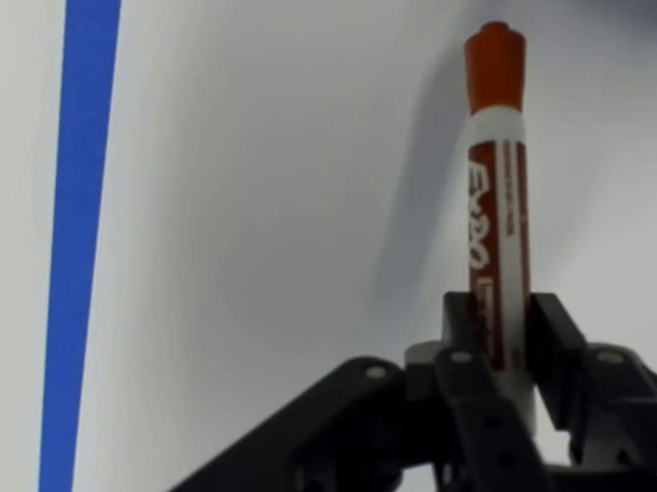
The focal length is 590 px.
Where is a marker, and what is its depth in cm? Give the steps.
Pixel: (495, 47)
Opposite edges: (469, 229), (527, 227)
Apparent size = sqrt((527 - 469)**2 + (229 - 227)**2) = 58 px
Actual size ~ 1.6 cm
Depth = focal length * actual size / apparent size = 590 * 1.6 / 58 = 16.3 cm
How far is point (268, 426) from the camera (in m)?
0.10
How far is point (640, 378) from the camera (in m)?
0.12
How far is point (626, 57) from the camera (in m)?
0.20
